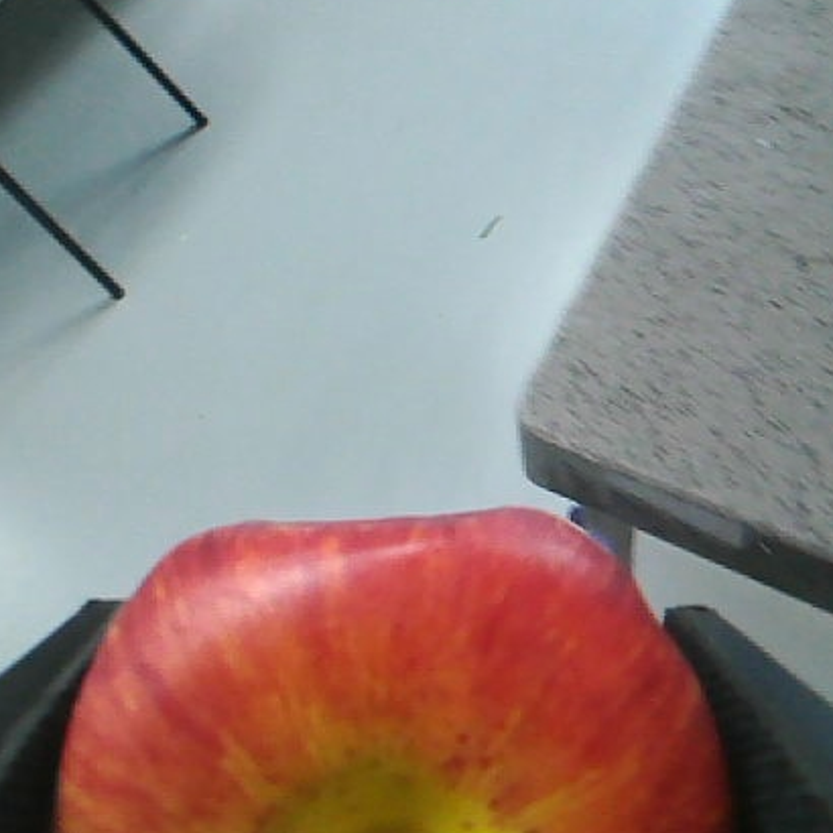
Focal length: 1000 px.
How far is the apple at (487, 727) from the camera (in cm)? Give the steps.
Real size ≈ 5.9 cm
Edges: (70, 727), (714, 727)
Apparent size = 714 - 70 = 644 px
Distance = focal length × real size / apparent size = 1000 × 5.9 / 644 = 9.2 cm
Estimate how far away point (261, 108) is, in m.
1.650
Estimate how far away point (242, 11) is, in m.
1.773
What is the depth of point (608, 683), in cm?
9.1
